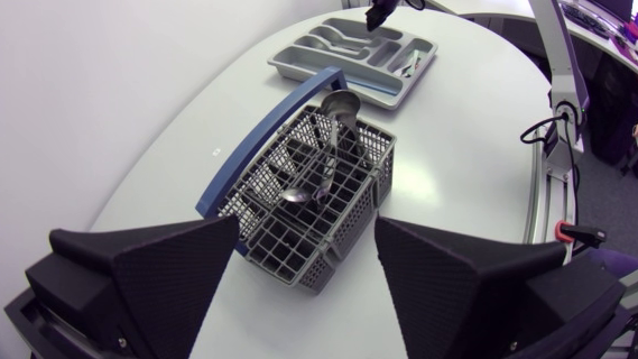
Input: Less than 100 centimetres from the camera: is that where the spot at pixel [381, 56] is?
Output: Yep.
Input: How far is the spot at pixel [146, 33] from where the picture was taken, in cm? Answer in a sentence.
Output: The camera sees the spot at pixel [146, 33] at a depth of 48.3 centimetres.
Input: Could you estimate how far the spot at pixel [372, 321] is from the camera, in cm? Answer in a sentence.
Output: The spot at pixel [372, 321] lies at roughly 30.1 centimetres from the camera.
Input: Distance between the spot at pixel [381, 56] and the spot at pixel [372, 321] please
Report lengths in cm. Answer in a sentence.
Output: From the spot at pixel [381, 56] to the spot at pixel [372, 321] it is 56.3 centimetres.
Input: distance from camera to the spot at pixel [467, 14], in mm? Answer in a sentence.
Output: The spot at pixel [467, 14] is at a depth of 679 millimetres.
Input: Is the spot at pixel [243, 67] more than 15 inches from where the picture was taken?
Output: Yep.
